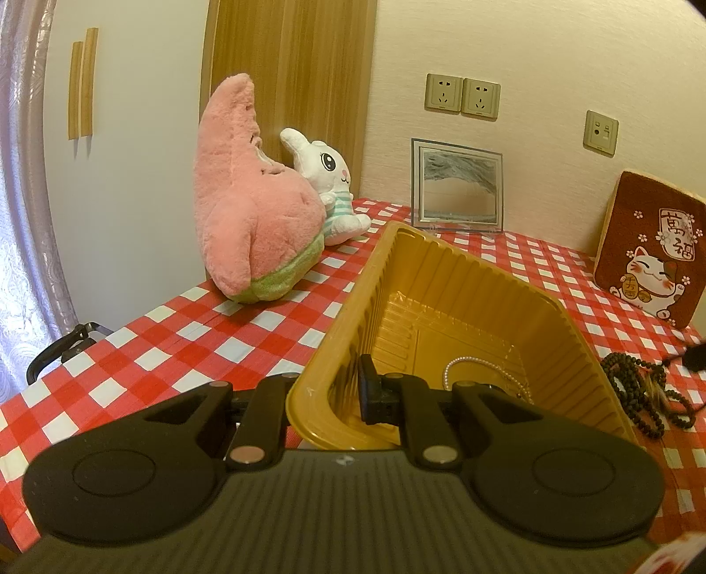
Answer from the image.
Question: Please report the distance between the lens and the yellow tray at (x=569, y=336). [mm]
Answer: 249 mm

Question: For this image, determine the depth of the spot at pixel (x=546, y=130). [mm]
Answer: 574 mm

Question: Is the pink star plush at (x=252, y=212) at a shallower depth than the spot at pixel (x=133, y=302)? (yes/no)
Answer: yes

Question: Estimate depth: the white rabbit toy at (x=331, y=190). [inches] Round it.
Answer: 18 in

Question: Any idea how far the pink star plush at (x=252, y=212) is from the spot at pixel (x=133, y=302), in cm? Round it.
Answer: 44 cm

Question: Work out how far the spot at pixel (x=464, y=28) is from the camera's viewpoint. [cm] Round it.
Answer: 55 cm

